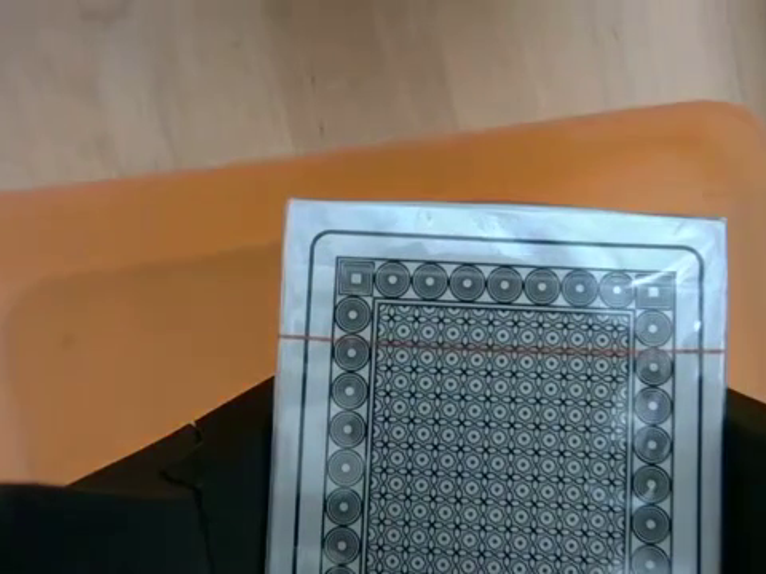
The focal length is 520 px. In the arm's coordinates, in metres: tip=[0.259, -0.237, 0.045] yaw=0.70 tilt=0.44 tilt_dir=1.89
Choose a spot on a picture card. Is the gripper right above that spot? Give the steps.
Picture card: at (501, 367)
Going straight down, the gripper lands at: (473, 378)
Offset right in the image ≈ -0.005 m, after correcting for the viewing angle (in raw pixels, the point is right of the landing spot)
Offset up in the image ≈ 0.007 m
Image right, in the arm's axes = (cos(yaw), sin(yaw)) = (cos(0.70), sin(0.70)) = (0.765, 0.644)
Image up, in the arm's axes = (-sin(yaw), cos(yaw)) = (-0.644, 0.765)
Move = offset right · image right + offset up · image up = -0.005 · (0.765, 0.644) + 0.007 · (-0.644, 0.765) = (-0.008, 0.002) m
Target = tip + move = (0.259, -0.237) + (-0.008, 0.002) = (0.251, -0.235) m
Length of the move = √((-0.008)² + 0.002²) = 0.008 m
Lined up (within 0.02 m)? 0.008 < 0.02, so yes
